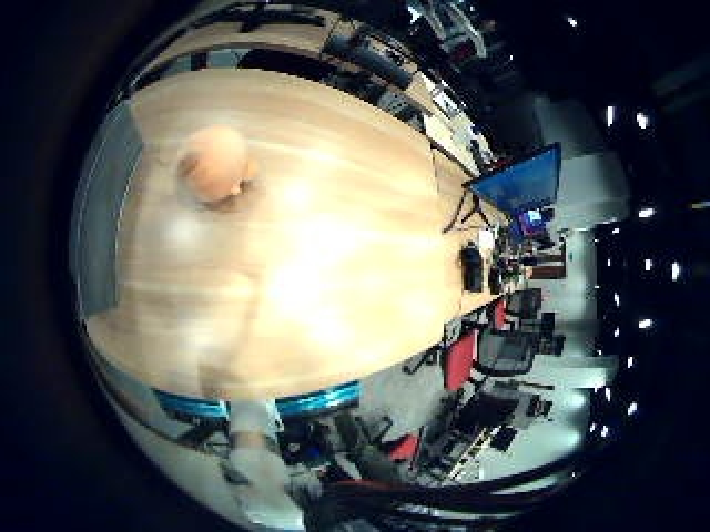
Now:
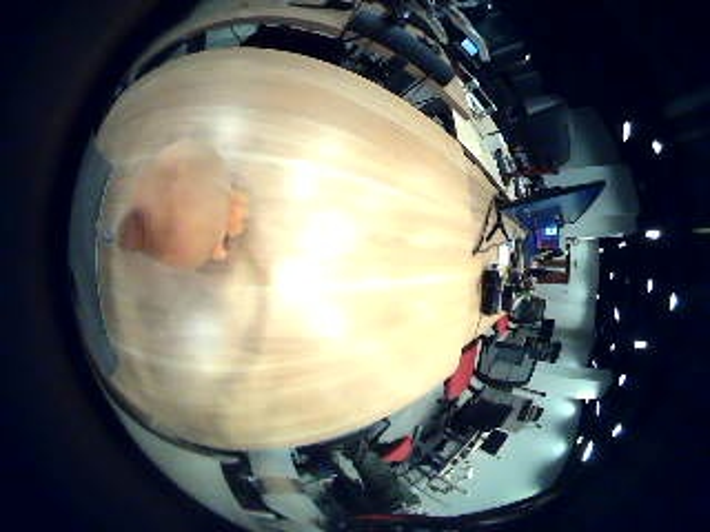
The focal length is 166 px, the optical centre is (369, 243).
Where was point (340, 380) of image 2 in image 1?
[316, 316]
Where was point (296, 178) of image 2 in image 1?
[286, 156]
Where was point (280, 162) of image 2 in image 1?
[276, 147]
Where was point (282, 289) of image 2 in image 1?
[273, 227]
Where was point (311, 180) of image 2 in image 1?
[297, 158]
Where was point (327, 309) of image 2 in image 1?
[305, 246]
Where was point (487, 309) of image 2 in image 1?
[469, 285]
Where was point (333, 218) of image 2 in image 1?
[312, 182]
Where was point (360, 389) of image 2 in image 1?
[336, 332]
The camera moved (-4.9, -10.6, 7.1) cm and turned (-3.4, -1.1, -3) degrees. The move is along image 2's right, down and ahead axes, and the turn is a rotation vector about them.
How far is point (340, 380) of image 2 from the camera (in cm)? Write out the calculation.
In image 1: (316, 316)
Lens distortion: too large to triangulate
Estimated depth ≈ 21.3 cm
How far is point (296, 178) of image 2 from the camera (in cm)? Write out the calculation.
In image 1: (286, 156)
Lens distortion: too large to triangulate
Estimated depth ≈ 19.8 cm
